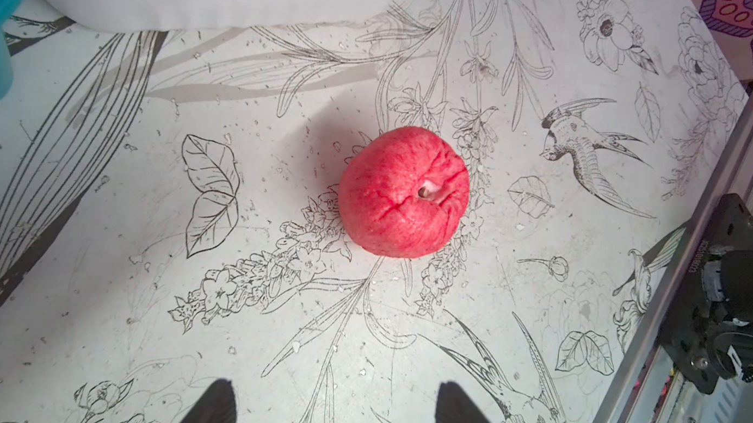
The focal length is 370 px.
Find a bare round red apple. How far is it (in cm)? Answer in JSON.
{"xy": [405, 180], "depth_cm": 18.4}
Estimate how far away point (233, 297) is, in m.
0.21
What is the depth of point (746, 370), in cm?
37.0
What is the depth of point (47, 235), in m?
0.18
